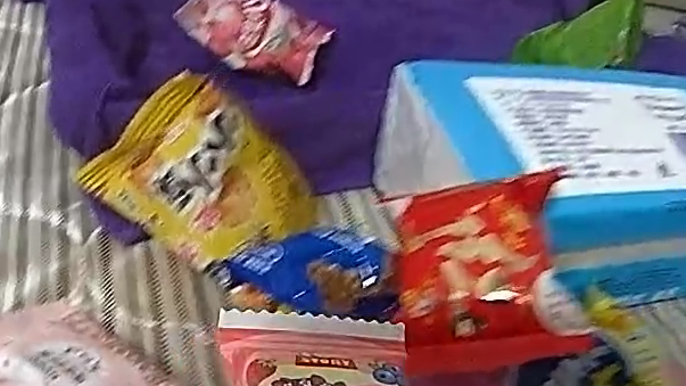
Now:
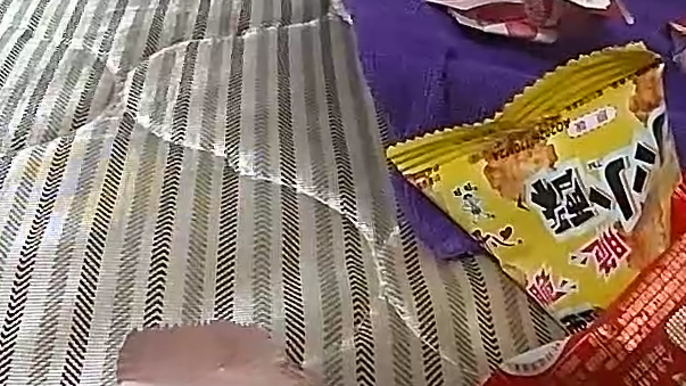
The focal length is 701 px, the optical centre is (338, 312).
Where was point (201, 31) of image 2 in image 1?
out of view
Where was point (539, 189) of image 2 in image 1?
[158, 185]
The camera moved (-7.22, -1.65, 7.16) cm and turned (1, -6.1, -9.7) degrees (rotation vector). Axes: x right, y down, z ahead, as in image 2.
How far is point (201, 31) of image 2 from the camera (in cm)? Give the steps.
Match in image 1: out of view, so can't triangulate
Depth ≈ 23.5 cm
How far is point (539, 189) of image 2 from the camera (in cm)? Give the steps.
Match in image 1: (158, 185)
Lens distortion: too large to triangulate
Depth ≈ 15.3 cm
